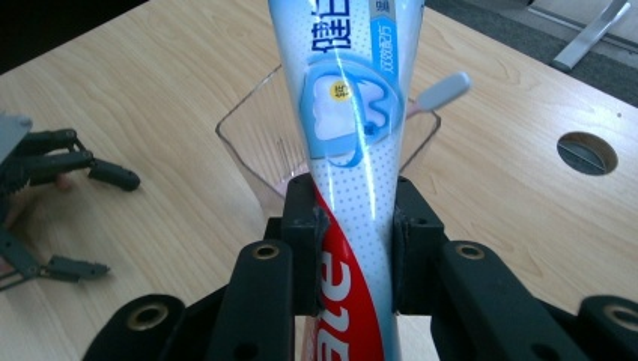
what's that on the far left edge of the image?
It's a black mechanical gripper or robotic hand with jointed fingers.
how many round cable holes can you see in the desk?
There is one round hole in the desk.
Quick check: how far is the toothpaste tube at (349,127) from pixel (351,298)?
43 mm
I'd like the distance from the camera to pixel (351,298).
80 mm
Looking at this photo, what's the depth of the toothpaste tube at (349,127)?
84 mm
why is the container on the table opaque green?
It isn't, it's clear.
